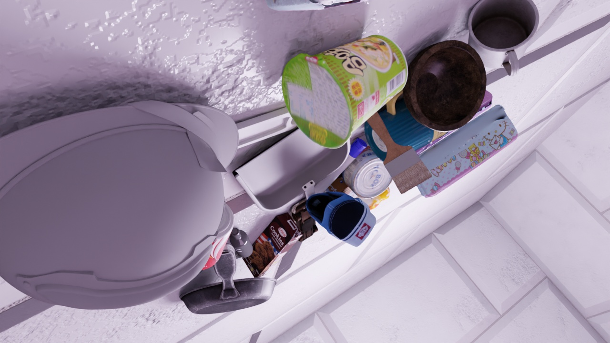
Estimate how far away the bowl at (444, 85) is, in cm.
61.4
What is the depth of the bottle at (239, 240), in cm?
73.1
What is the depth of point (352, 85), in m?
0.407
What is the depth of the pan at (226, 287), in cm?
77.3
